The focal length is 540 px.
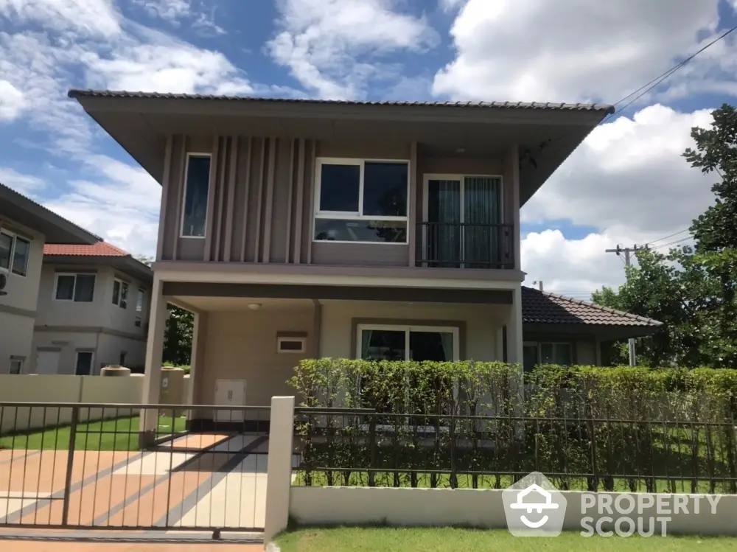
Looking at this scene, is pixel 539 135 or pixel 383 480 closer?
pixel 383 480

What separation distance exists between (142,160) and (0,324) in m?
6.72

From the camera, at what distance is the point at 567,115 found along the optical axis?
393 inches

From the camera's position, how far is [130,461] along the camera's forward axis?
9.00m

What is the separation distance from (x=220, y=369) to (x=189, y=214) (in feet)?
14.4

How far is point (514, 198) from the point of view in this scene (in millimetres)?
10844

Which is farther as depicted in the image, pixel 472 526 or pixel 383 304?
pixel 383 304

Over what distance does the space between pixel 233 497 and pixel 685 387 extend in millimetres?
5891

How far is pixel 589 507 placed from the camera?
19.5ft

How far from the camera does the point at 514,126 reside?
1028cm

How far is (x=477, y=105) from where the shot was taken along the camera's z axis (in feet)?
32.9

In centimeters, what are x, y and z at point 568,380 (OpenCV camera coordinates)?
(249, 130, 669)

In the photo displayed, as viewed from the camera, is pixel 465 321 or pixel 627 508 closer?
pixel 627 508

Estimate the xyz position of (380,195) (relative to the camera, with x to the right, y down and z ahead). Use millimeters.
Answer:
(252, -1663, 11125)

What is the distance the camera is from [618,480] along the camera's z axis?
6.36m

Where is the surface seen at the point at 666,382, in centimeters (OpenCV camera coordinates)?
(369, 132, 664)

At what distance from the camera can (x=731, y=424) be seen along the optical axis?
20.9 feet

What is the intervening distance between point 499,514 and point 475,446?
795 mm

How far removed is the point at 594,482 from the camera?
621 cm

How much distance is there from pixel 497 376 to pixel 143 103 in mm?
7991

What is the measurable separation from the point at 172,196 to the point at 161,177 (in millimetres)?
2658
